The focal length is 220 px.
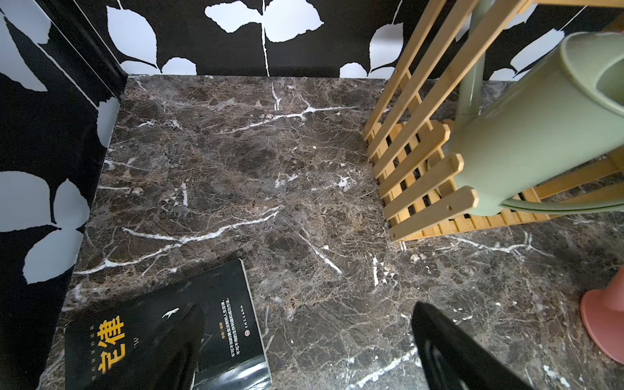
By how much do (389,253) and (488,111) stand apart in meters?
0.229

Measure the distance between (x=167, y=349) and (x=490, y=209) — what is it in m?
0.429

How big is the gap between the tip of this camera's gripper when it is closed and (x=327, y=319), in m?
0.242

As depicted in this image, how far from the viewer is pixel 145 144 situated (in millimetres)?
375

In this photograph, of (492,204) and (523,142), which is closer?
(523,142)

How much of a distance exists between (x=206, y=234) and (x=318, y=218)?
0.174m

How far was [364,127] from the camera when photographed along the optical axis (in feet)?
1.394

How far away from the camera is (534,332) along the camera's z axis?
1.068ft

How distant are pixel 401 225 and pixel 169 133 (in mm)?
416

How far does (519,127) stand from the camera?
24.8 centimetres

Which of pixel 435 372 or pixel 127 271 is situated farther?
pixel 127 271

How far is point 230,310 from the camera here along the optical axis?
0.281m

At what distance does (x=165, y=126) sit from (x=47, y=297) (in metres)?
0.278

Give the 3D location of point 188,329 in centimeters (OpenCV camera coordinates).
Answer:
(-4.5, 5.0, 8.3)

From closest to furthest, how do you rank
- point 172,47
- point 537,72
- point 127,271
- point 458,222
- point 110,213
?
point 537,72
point 127,271
point 110,213
point 458,222
point 172,47

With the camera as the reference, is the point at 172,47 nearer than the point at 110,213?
No

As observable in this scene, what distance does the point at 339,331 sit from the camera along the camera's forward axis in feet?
0.982

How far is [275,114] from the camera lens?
43.1 cm

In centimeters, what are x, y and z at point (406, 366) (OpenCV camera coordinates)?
(13.4, 22.2, 29.2)

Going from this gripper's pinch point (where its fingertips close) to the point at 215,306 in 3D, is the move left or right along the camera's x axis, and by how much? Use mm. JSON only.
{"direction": "left", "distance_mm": 117}

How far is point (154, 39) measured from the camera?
386 mm

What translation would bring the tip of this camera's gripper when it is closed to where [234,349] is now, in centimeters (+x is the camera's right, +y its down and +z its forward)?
(-8.7, 13.3, 17.0)

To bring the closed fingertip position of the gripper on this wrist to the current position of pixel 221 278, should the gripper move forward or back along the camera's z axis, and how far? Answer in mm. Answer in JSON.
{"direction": "forward", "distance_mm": 198}

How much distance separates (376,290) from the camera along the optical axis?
325mm

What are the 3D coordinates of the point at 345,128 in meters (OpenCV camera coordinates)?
(0.079, -0.114, 0.437)

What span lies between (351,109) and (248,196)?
0.271 m

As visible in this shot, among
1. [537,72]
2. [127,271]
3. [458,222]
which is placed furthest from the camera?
[458,222]
